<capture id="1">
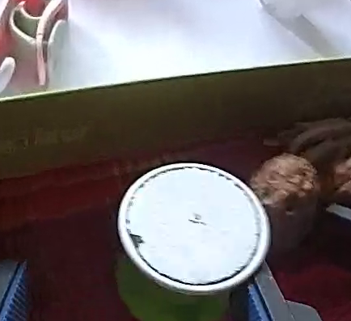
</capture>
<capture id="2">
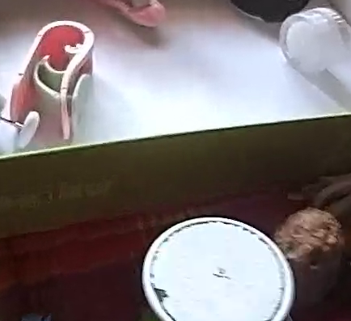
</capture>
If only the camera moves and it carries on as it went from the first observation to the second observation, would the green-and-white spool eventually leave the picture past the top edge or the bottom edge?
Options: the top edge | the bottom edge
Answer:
the bottom edge
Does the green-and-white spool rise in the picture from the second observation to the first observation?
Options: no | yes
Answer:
yes
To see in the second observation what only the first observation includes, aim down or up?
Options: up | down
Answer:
down
